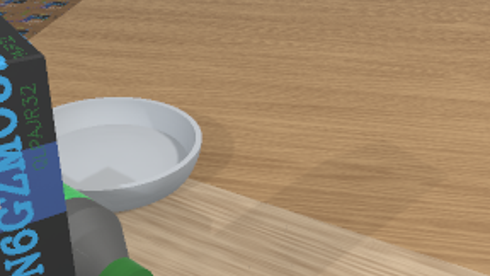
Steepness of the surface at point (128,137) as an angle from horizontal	0°
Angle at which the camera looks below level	29°
